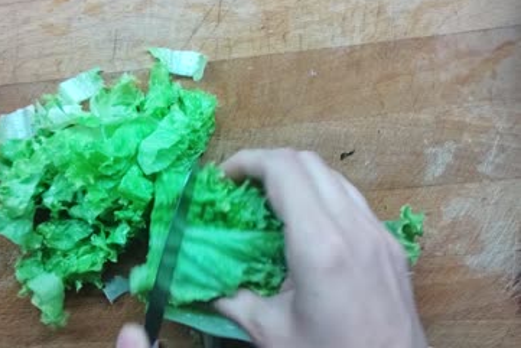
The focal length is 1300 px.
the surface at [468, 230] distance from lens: 98.6 cm.
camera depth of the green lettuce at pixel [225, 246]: 91.4 cm.
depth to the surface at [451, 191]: 98.7 cm.
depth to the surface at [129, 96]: 98.4 cm.
